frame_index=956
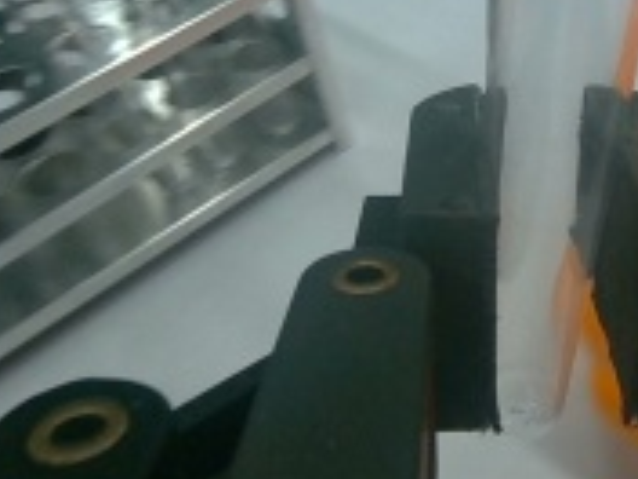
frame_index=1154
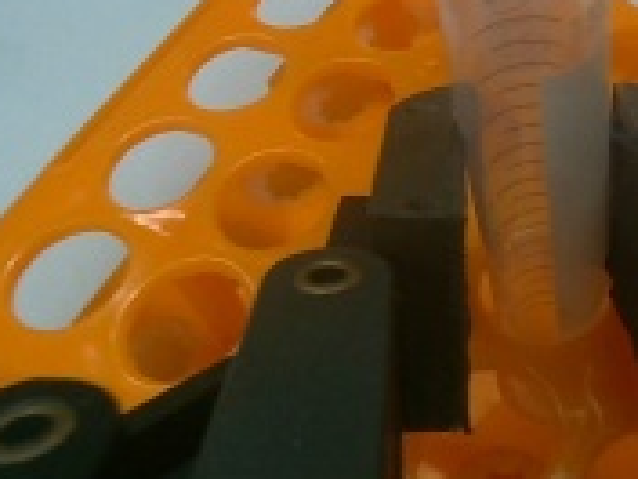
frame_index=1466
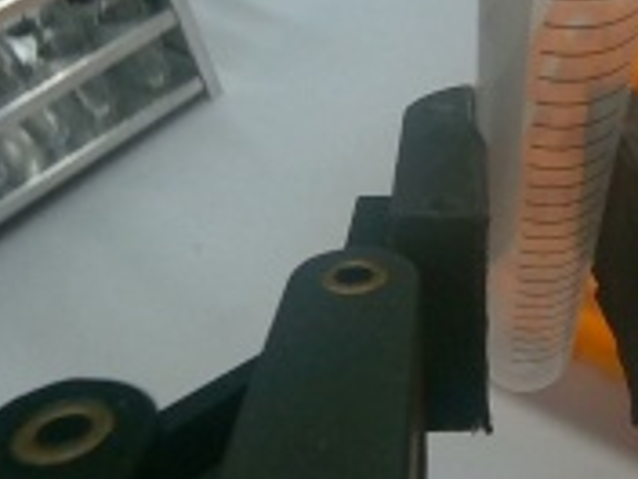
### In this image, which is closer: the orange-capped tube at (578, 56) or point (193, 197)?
the orange-capped tube at (578, 56)

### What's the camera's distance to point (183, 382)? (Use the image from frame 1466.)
around 9.2 inches

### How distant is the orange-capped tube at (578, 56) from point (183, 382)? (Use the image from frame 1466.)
around 7.5 inches

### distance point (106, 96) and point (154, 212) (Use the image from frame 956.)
around 1.5 inches

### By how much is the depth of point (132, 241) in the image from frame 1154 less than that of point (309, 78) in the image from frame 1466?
7.3 inches

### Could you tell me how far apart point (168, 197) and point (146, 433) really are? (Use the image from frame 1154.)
around 2.9 inches

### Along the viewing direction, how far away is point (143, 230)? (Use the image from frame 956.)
around 10.0 inches

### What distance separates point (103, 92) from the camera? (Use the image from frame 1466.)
around 11.5 inches

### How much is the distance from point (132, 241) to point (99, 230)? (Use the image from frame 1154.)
around 0.3 inches

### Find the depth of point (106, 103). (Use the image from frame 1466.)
around 11.6 inches

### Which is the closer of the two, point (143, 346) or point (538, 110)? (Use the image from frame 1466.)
point (538, 110)

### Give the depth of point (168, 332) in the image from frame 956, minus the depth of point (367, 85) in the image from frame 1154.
4.4 inches

